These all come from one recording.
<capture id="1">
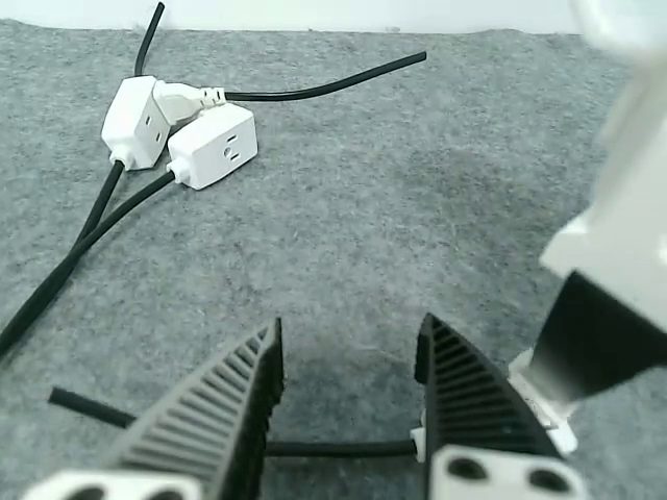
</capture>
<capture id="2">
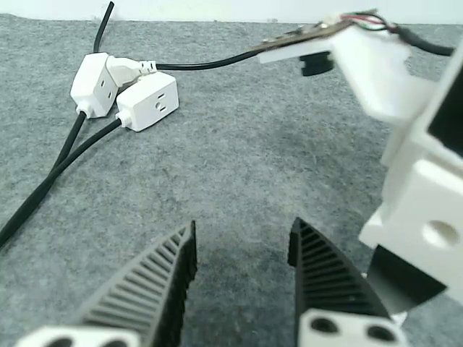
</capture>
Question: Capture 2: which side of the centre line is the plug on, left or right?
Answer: Left.

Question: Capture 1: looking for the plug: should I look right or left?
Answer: Left.

